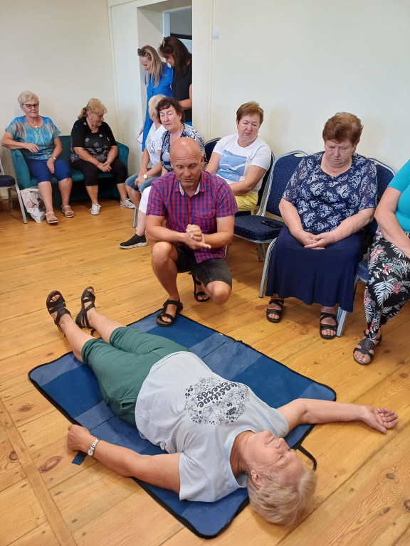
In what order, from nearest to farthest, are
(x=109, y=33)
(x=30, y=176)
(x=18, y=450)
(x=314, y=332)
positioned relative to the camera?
1. (x=18, y=450)
2. (x=314, y=332)
3. (x=30, y=176)
4. (x=109, y=33)

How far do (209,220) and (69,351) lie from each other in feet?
3.65

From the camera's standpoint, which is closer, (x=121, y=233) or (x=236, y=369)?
(x=236, y=369)

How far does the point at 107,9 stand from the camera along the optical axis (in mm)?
4914

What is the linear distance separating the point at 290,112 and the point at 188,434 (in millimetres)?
2731

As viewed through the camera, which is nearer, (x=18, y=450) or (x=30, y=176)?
(x=18, y=450)

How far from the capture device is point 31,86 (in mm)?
4566

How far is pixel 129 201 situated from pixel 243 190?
7.10ft

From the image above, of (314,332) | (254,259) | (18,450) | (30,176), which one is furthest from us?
(30,176)

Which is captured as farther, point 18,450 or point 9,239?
point 9,239

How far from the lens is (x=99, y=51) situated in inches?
196

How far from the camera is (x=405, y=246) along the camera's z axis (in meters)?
2.05

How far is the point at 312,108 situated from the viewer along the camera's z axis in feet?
9.86

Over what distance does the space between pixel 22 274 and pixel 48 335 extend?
3.13 feet

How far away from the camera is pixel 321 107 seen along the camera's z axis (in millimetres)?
2949

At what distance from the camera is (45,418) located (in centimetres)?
171

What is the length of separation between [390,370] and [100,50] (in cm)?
509

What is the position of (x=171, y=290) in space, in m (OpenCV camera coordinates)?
(-0.21, 0.11, 2.48)

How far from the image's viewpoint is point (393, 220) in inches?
84.4

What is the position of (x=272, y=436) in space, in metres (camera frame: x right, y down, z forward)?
(0.23, 0.55, 1.29)

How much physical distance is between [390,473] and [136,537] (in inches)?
38.7

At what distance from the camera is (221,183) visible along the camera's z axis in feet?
7.50

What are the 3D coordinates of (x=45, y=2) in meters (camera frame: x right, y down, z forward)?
(-1.83, -3.12, 4.41)
